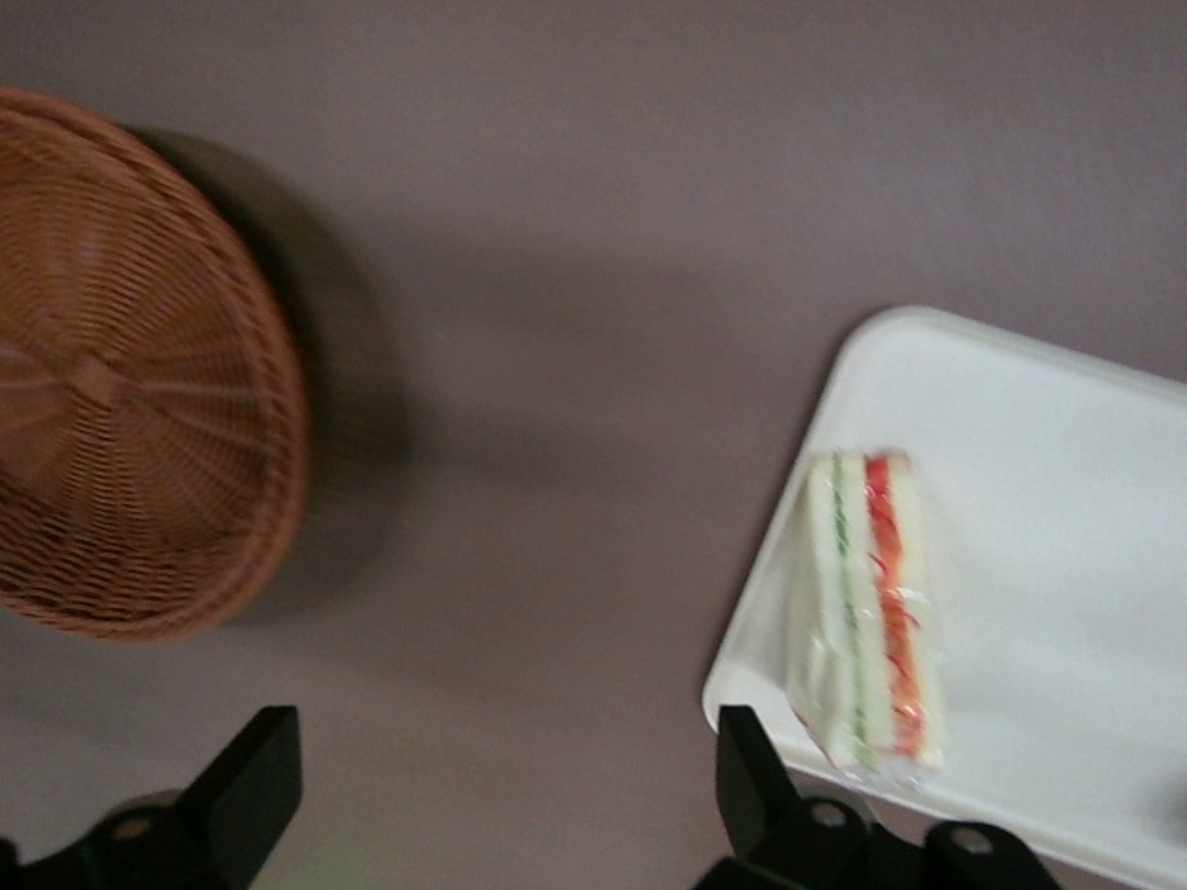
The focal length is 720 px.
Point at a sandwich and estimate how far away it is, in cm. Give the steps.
Pixel: (867, 612)
Opposite edges: (784, 617), (930, 606)
Apparent size = sqrt((930 - 784)^2 + (617 - 606)^2) = 146 px
Real size: about 7.3 cm
Depth = focal length * real size / apparent size = 720 * 7.3 / 146 = 36.0 cm
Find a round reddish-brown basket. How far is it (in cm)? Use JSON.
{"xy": [130, 369], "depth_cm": 40.4}
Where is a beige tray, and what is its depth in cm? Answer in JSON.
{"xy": [1059, 464], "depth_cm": 34.2}
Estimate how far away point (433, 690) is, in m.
0.455
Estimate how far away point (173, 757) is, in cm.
51.6
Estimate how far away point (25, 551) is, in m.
0.438
